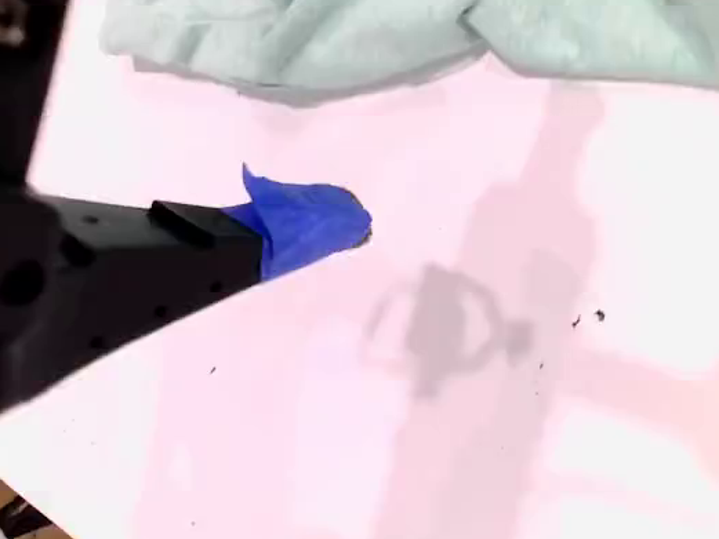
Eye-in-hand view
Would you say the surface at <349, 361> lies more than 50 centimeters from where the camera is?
No.
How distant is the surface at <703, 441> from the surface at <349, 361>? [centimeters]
Approximately 12.6 centimeters.
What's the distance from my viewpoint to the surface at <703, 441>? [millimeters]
Approximately 135 millimeters.
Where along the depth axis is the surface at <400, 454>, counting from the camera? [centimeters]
Approximately 20.6 centimeters.
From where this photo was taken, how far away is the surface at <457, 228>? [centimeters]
Approximately 17.9 centimeters.
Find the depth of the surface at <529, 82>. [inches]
Approximately 6.2 inches.
